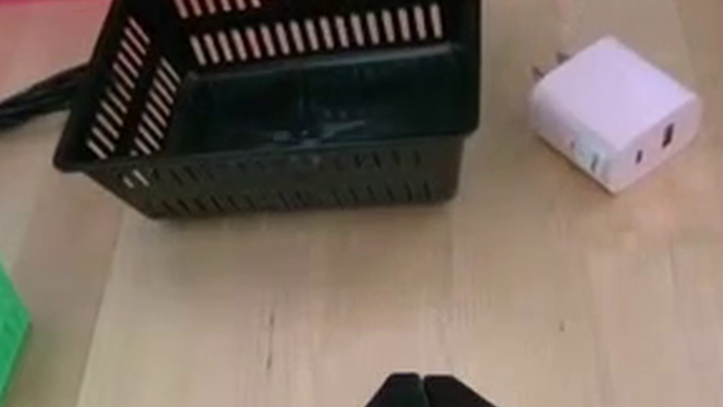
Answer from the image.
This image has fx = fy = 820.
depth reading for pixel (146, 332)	12.0 in.
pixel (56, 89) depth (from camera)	15.8 in.
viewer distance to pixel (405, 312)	11.3 in.
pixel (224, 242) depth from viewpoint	12.8 in.
